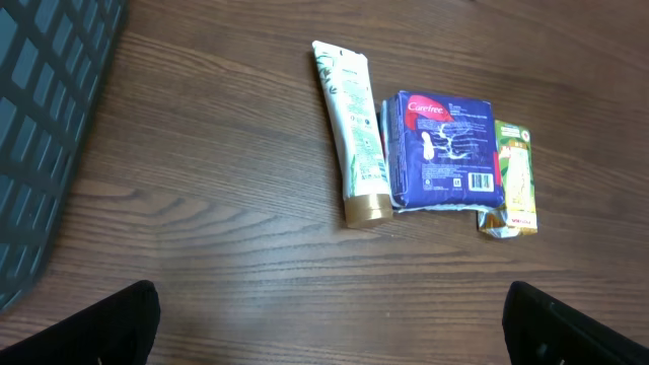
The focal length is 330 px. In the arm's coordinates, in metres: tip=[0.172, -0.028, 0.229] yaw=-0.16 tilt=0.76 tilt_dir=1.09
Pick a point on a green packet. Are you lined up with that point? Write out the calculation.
Green packet: pixel (508, 221)
Spot straight below the gripper: (253, 277)
Offset right in the image ≈ 0.276 m
Offset up in the image ≈ 0.062 m
Image right, in the arm's axes = (cos(yaw), sin(yaw)) = (cos(-0.16), sin(-0.16)) = (0.987, -0.159)
Image up, in the arm's axes = (-sin(yaw), cos(yaw)) = (0.159, 0.987)
Move = offset right * image right + offset up * image up = 0.276 * (0.987, -0.159) + 0.062 * (0.159, 0.987) = (0.282, 0.017) m
Goal = tip + move = (0.172, -0.028) + (0.282, 0.017) = (0.454, -0.011) m
Distance to move = sqrt(0.282^2 + 0.017^2) = 0.283 m
Lined up (within 0.02 m)? 0.283 >= 0.02, so no
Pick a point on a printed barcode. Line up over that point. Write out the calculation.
Printed barcode: pixel (481, 180)
Spot straight below the gripper: (253, 277)
Offset right in the image ≈ 0.227 m
Offset up in the image ≈ 0.100 m
Image right, in the arm's axes = (cos(yaw), sin(yaw)) = (cos(-0.16), sin(-0.16)) = (0.987, -0.159)
Image up, in the arm's axes = (-sin(yaw), cos(yaw)) = (0.159, 0.987)
Move = offset right * image right + offset up * image up = 0.227 * (0.987, -0.159) + 0.100 * (0.159, 0.987) = (0.240, 0.063) m
Goal = tip + move = (0.172, -0.028) + (0.240, 0.063) = (0.412, 0.035) m
Distance to move = sqrt(0.240^2 + 0.063^2) = 0.248 m
Lined up to begin with (within 0.02 m)? 0.248 >= 0.02, so no
